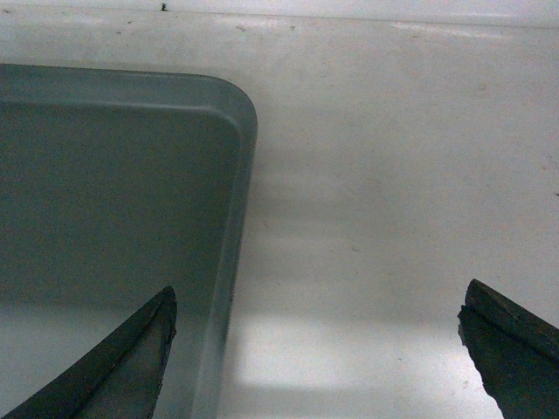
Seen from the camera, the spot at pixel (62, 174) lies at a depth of 168 millimetres.
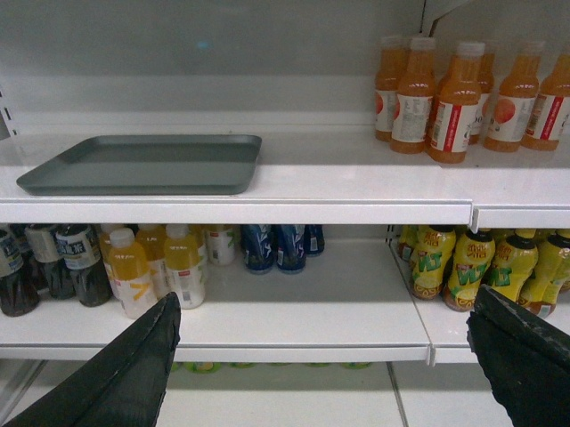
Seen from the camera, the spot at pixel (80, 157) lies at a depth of 651 millimetres.
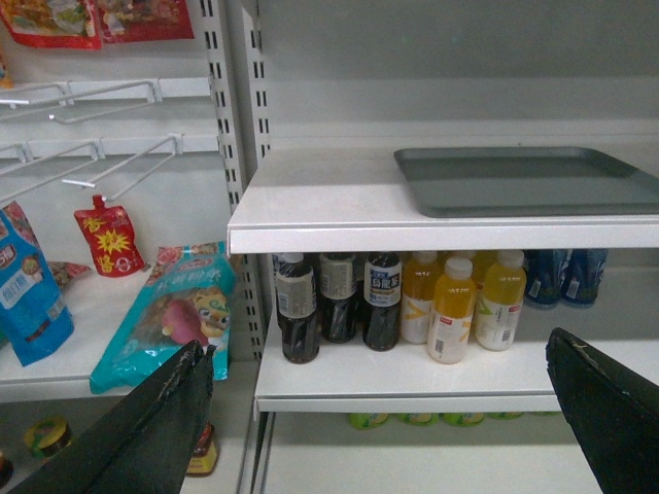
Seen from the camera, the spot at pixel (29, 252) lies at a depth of 643 millimetres.
